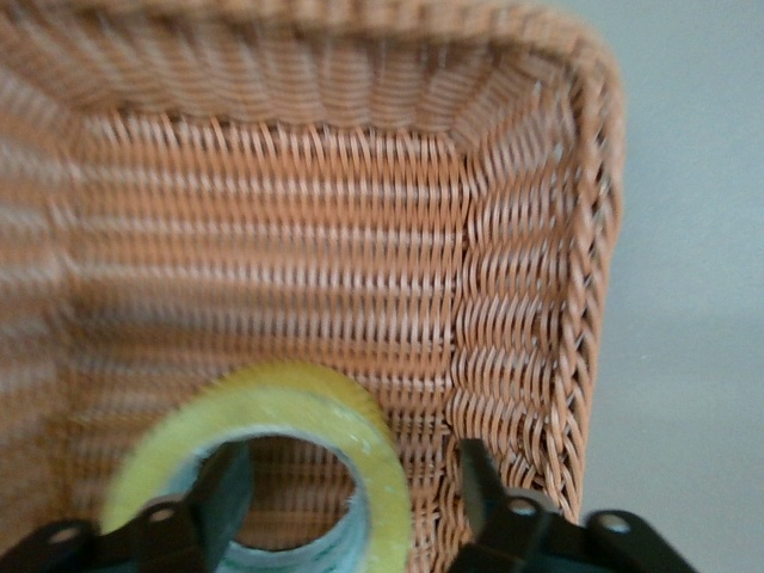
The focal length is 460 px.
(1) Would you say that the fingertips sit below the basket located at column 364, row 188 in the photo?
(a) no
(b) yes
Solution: b
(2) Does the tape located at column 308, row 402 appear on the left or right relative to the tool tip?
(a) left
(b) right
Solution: a
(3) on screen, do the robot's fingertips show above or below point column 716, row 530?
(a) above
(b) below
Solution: a
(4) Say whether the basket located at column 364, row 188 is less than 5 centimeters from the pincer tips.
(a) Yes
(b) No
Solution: b
